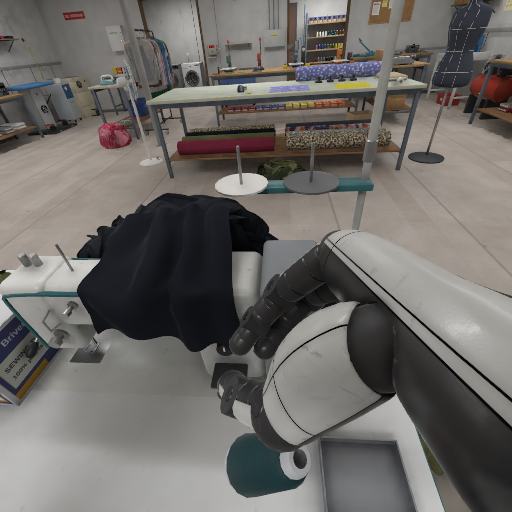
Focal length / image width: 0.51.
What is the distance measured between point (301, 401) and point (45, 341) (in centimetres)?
58.7

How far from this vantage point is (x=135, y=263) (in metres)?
0.433

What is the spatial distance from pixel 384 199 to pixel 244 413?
2.843m

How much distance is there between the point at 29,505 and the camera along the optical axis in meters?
0.401

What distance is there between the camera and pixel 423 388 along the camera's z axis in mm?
75

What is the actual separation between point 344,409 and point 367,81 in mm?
3697

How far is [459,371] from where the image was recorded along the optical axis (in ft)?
0.223

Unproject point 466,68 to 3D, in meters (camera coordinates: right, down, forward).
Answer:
(2.076, -1.849, 2.686)

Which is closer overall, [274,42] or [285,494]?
[285,494]

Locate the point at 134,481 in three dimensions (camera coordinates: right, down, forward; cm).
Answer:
(-18.5, 34.4, 41.5)

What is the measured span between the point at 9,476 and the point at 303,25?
1104.6cm

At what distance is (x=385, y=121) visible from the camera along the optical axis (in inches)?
192.05

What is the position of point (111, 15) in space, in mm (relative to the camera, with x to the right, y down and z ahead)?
(-3300, -5493, 6220)

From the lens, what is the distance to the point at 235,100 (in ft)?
9.233

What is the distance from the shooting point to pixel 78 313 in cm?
45.4

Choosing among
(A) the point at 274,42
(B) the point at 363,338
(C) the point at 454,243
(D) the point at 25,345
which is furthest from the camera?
(A) the point at 274,42

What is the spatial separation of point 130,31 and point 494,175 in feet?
15.699

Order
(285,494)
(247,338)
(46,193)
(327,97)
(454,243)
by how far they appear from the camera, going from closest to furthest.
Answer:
1. (247,338)
2. (285,494)
3. (454,243)
4. (327,97)
5. (46,193)

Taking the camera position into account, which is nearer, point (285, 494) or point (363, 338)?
point (363, 338)

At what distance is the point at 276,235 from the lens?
7.416 feet

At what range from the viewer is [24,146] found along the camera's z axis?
512.0 centimetres

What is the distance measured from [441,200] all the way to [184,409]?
113.32 inches

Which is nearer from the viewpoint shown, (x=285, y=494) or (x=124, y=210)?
(x=285, y=494)
